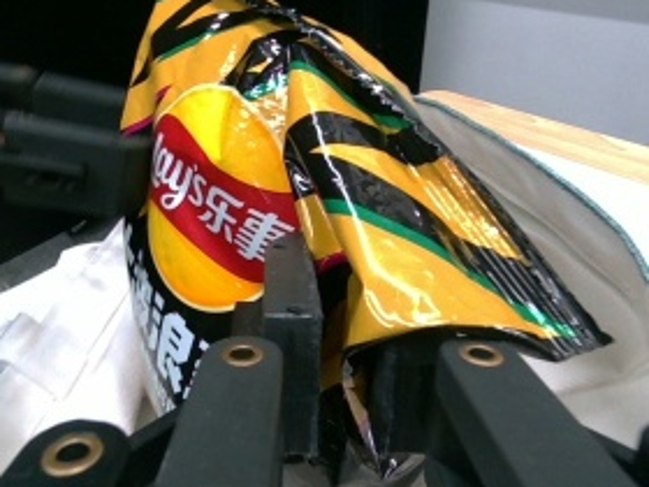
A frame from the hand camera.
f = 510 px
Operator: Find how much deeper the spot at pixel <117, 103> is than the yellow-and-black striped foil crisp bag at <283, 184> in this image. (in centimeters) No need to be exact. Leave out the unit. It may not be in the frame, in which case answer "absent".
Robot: 4
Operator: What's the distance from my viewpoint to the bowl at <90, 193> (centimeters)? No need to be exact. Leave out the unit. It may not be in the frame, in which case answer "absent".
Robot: absent
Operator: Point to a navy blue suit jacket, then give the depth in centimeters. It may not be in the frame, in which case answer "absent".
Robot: absent
